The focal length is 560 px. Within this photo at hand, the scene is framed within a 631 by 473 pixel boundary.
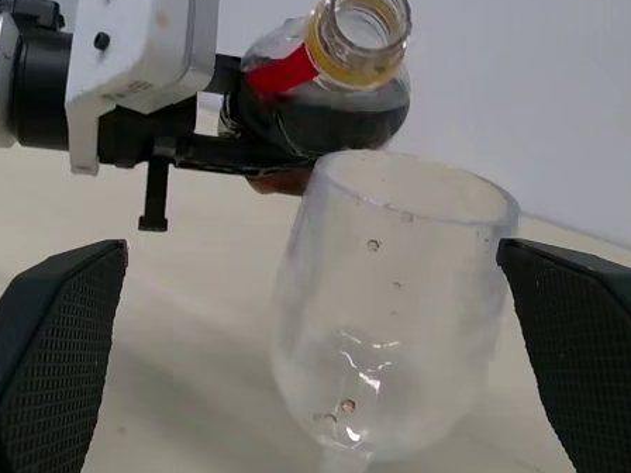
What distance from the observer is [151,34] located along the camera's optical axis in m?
0.153

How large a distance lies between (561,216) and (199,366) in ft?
1.606

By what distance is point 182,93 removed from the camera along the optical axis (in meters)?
0.180

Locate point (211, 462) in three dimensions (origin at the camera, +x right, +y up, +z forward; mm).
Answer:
(-51, -110, 272)

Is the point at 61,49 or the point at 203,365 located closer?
the point at 61,49

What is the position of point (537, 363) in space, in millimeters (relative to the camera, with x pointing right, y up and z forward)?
(36, -21, 96)

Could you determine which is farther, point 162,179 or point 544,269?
point 162,179

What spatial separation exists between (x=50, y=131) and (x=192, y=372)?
17.3cm

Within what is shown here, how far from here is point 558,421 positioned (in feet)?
0.294

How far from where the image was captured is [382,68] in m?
0.182

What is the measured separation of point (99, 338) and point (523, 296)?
0.072 m

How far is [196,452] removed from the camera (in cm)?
27.6

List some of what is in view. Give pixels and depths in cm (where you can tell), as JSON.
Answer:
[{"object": "dark drink", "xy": [323, 120], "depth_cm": 19.9}, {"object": "wine glass", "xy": [397, 290]}]

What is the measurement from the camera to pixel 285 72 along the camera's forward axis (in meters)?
0.192

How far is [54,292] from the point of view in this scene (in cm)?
7.1

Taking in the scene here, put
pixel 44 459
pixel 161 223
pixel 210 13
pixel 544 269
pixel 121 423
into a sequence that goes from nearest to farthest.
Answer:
pixel 44 459
pixel 544 269
pixel 210 13
pixel 161 223
pixel 121 423

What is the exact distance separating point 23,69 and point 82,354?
0.158 m

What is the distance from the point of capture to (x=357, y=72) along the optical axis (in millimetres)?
182
